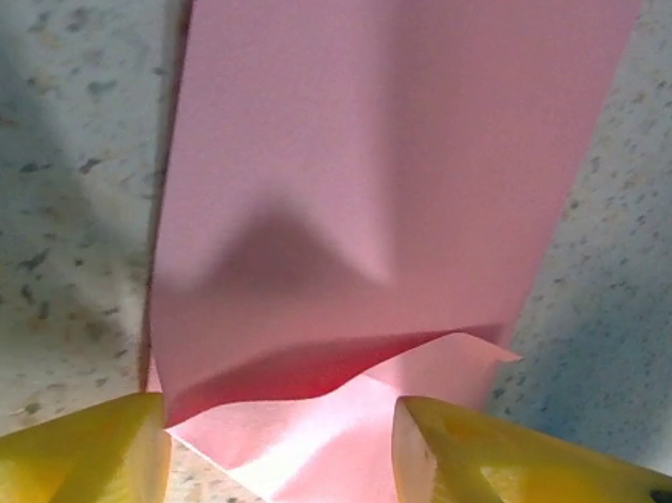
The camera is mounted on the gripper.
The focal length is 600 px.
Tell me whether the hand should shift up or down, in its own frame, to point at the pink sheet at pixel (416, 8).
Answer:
It's up in the gripper's frame.
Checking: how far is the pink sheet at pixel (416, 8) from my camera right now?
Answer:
Its depth is about 0.095 meters.
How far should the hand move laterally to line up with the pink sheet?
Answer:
For the pink sheet: 0.021 meters to the right.
